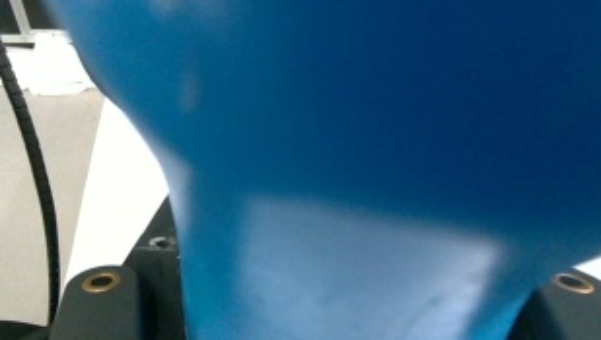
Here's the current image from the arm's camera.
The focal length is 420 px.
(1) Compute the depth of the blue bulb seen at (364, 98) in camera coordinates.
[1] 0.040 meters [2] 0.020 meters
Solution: 1
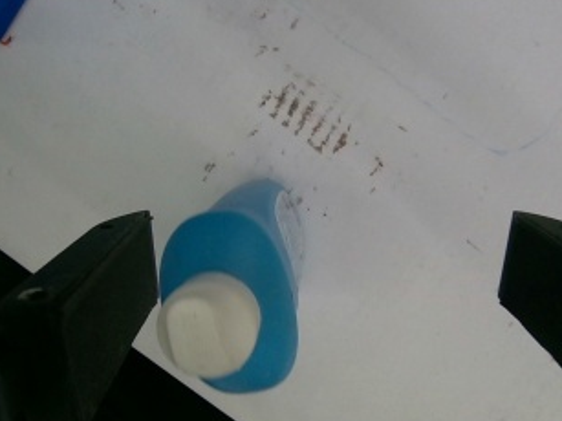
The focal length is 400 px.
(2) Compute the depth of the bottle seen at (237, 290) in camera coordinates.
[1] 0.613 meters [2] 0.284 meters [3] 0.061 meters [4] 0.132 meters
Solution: 4
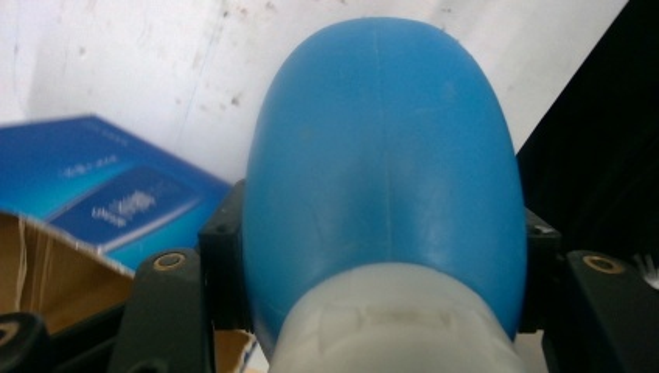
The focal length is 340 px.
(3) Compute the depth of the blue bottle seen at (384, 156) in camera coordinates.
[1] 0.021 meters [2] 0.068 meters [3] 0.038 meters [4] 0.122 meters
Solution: 2
